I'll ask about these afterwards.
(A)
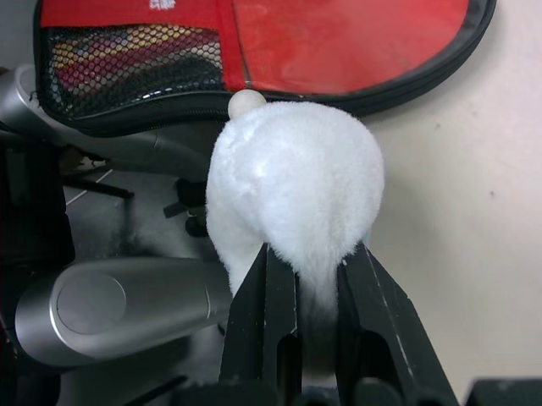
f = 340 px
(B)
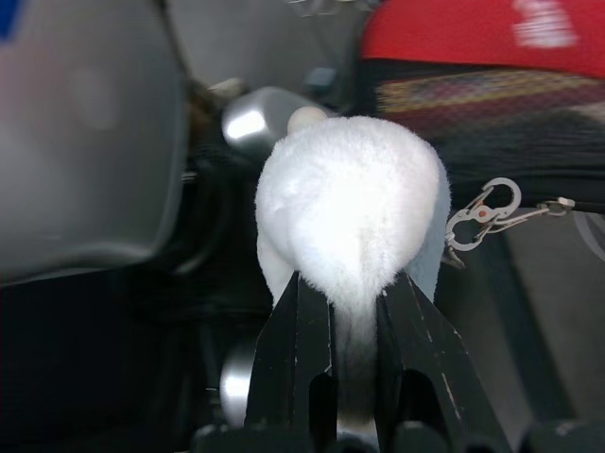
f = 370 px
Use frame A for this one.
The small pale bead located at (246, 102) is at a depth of 0.10 m.
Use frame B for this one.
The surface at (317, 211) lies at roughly 0.08 m from the camera.
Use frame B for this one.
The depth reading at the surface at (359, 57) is 0.20 m.
